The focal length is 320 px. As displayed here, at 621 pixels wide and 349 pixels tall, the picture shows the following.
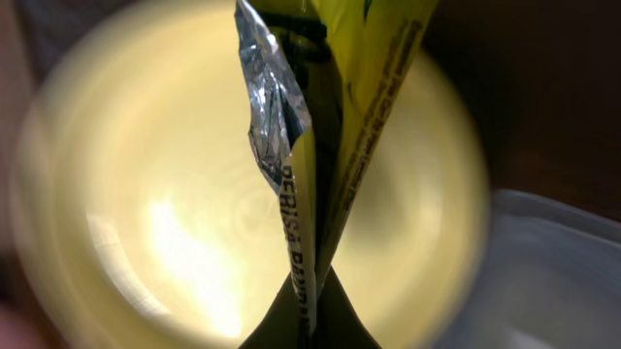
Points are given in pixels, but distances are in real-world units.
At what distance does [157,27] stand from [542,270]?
0.736ft

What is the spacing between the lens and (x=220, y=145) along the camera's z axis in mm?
146

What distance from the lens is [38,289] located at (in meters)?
0.157

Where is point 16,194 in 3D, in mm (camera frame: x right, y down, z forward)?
(-137, 10, 146)

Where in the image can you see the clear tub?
(553, 271)

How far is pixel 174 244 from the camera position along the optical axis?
157mm

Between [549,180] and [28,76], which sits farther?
[549,180]

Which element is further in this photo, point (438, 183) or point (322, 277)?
point (438, 183)

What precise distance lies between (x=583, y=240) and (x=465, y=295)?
0.228 feet

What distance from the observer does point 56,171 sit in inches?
5.64

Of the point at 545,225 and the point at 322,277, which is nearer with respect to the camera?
the point at 322,277

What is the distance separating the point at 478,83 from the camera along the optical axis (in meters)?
0.149

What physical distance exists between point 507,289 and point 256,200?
0.469 feet

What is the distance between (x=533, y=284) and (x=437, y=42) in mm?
138

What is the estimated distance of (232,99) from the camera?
14.2cm

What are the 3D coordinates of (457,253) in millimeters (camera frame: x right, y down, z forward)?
(74, 40, 154)

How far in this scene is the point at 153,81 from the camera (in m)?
0.134

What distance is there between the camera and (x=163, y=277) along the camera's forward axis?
16.0 centimetres
